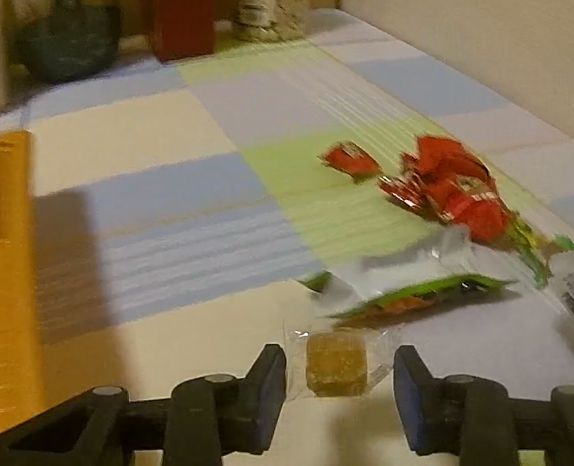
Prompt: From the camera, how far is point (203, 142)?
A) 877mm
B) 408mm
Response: B

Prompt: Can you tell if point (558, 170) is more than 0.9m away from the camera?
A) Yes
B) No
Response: B

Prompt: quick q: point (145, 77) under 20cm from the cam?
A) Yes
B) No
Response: B

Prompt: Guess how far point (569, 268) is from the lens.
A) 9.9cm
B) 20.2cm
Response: B

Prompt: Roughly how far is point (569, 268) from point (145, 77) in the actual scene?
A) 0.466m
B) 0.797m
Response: A

